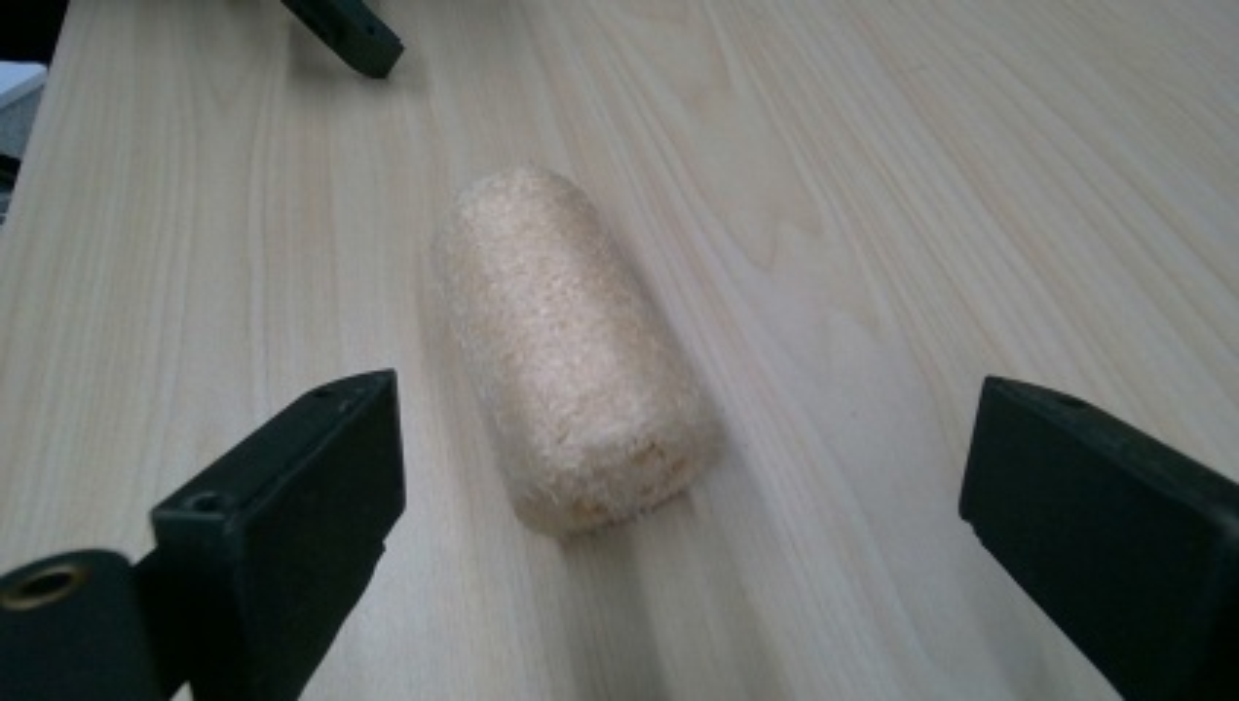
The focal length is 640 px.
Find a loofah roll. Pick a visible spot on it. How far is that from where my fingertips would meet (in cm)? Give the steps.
Where the fingertips would meet: pixel (668, 399), depth ≈ 11.2 cm
Loofah roll: pixel (594, 401), depth ≈ 12.2 cm
Forward = object depth - fingertip depth = 12.2 - 11.2 = 1.0 cm
Right of the fingertips ≈ -1.3 cm
Down from the fingertips ≈ 0.1 cm
Total distance = sqrt(forward^2 + right^2 + down^2) = sqrt(1.0^2 + (-1.3)^2 + 0.1^2) = 1.6 cm
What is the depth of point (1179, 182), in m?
0.22
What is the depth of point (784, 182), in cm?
21.7
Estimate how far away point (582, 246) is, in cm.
14.5
